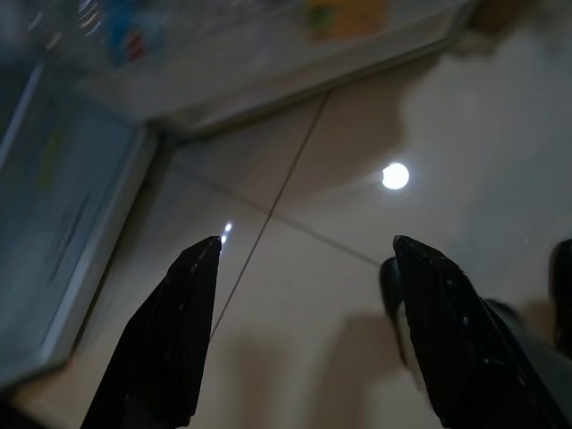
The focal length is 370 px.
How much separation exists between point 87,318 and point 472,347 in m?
0.731

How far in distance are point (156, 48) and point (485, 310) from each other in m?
0.400

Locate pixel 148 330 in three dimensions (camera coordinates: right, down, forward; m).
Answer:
(-0.028, 0.023, 0.072)

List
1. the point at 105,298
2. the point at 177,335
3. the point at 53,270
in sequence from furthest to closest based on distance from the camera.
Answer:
1. the point at 105,298
2. the point at 53,270
3. the point at 177,335

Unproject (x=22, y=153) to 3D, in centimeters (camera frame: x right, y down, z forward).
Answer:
(-30.9, -7.0, 42.4)

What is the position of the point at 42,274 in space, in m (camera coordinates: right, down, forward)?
(-0.361, 0.089, 0.536)

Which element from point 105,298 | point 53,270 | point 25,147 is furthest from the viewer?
point 105,298

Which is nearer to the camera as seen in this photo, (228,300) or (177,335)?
(177,335)

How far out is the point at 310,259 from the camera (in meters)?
0.621

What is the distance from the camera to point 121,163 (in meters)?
0.591

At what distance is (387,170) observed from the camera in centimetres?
61.0

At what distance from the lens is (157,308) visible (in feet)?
0.253

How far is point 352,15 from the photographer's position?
1.321 feet

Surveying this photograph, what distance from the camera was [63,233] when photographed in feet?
1.772

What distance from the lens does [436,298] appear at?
0.084 m

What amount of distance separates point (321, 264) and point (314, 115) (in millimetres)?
256

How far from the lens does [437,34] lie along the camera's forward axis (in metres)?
0.558

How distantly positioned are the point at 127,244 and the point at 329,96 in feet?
1.459

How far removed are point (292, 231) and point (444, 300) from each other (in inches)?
21.65

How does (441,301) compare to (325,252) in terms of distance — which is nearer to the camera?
(441,301)

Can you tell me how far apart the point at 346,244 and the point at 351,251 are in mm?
16

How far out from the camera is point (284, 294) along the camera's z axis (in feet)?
2.041
